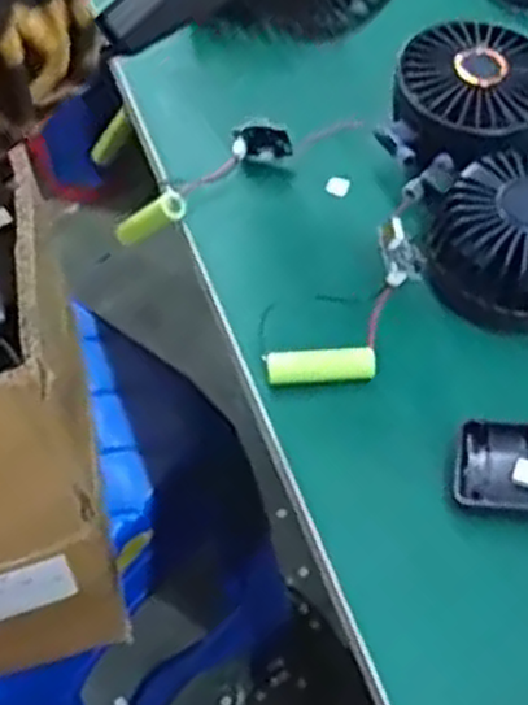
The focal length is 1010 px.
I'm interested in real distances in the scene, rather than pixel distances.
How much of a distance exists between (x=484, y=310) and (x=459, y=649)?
6.29 inches

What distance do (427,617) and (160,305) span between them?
3.326 ft

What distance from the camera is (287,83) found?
608 millimetres

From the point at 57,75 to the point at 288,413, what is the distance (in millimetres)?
209

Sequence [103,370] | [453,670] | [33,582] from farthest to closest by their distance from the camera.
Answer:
[103,370], [33,582], [453,670]

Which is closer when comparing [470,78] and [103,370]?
[470,78]

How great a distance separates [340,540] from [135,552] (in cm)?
25.4

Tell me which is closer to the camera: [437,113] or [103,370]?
[437,113]

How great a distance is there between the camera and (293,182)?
54.2 centimetres

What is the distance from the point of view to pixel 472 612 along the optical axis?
0.454m

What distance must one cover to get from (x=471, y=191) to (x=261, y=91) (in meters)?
0.174

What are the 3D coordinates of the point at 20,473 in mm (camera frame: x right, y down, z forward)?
(-106, 53, 443)

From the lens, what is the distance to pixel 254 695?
3.617 ft

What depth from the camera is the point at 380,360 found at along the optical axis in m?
0.475

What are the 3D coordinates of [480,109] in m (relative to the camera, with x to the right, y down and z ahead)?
(0.111, -0.124, 0.518)

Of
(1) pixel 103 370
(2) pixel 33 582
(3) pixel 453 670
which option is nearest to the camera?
(3) pixel 453 670

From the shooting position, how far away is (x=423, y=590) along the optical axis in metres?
0.464

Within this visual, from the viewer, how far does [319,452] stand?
0.476 metres

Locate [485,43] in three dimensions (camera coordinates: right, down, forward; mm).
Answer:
(118, -163, 539)

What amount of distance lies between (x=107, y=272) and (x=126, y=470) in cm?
77.4

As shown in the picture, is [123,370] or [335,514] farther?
[123,370]

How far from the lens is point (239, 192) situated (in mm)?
539

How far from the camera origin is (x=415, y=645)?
458mm
